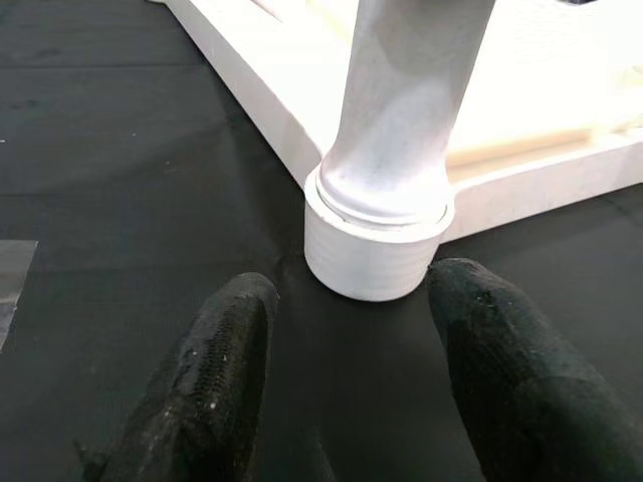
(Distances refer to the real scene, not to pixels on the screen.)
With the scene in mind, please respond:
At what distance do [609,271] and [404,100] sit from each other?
0.151 metres

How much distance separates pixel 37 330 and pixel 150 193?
83 millimetres

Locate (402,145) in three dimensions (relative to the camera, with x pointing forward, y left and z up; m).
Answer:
(0.125, -0.024, 0.029)

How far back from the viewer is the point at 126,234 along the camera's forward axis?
0.184 m

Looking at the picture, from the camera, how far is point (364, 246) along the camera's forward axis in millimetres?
143

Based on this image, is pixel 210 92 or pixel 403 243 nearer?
pixel 403 243

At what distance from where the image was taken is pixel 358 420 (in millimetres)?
129

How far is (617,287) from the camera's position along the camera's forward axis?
0.620ft

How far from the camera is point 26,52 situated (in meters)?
0.312

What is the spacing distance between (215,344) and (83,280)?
0.124 meters

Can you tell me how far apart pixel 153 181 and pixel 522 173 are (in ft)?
0.596

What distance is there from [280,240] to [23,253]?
0.109 meters

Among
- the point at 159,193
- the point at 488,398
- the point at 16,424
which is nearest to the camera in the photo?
the point at 488,398

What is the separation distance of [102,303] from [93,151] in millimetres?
111

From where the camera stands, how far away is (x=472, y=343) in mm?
73

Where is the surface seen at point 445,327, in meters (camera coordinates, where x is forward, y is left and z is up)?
(0.086, -0.025, -0.018)

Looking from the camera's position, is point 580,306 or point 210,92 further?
point 210,92

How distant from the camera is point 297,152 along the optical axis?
0.199 m

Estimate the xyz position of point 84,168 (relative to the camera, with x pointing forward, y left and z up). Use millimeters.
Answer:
(214, 127, 38)

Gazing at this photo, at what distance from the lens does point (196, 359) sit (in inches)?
2.55

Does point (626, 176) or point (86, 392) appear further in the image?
point (626, 176)

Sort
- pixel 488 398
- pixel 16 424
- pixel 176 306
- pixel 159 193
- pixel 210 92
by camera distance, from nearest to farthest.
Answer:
pixel 488 398 → pixel 16 424 → pixel 176 306 → pixel 159 193 → pixel 210 92

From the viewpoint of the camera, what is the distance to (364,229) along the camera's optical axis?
0.141 m
